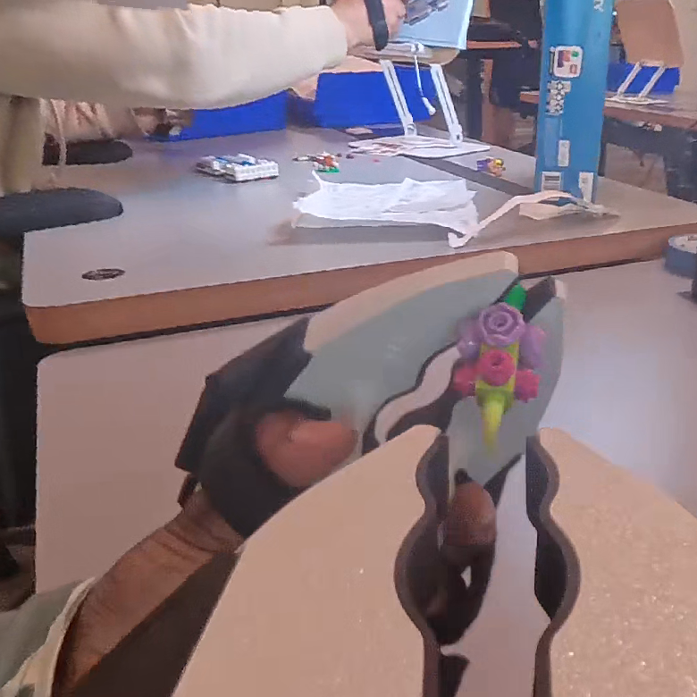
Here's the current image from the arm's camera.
Estimate the camera's range to the tall blue box at x=574, y=70. Use a full sentence.
From the look of it, the tall blue box at x=574, y=70 is 33.0 in from the camera.
I need the depth offset of point x=663, y=264 relative to point x=115, y=515, please. Use a full sentence.
Point x=663, y=264 is farther from the camera than point x=115, y=515 by 14.1 in.
Let me know the depth of point x=284, y=650. Use a full sentence.
The z-distance from the camera to point x=284, y=650 is 3.1 in.
Point x=394, y=179: more than 90 in from the lens or not? Yes or no?
No.
